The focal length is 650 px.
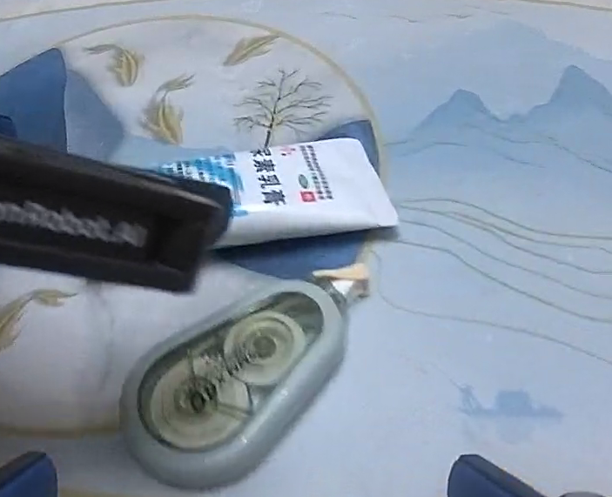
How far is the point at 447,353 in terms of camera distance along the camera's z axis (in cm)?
22.1

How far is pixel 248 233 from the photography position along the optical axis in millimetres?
237

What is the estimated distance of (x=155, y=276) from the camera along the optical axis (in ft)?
0.436

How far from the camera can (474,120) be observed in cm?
29.0

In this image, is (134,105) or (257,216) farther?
(134,105)

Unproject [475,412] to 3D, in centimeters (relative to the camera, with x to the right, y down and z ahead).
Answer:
(5.7, 5.4, 20.8)

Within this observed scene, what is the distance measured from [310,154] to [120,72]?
135 millimetres

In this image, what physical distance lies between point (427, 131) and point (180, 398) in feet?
0.531

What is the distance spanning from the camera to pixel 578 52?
0.319m

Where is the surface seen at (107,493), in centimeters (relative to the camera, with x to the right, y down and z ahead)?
(-6.5, 8.1, 19.7)

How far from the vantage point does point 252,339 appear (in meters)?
0.214

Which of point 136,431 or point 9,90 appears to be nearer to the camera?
point 136,431

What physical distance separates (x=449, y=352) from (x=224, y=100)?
0.539 ft

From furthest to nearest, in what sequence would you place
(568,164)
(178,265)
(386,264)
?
(568,164)
(386,264)
(178,265)

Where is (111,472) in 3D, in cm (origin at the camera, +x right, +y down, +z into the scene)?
(-6.5, 7.4, 20.2)

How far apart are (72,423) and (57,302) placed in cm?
5.4

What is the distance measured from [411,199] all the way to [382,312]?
0.054 m

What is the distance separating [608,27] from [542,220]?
16.4 centimetres

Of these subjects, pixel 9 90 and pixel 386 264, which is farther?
pixel 9 90

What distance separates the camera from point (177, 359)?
21.1 centimetres

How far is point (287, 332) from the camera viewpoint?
0.214m

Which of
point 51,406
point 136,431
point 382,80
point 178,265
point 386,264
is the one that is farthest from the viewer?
point 382,80

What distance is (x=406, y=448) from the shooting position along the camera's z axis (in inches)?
7.95
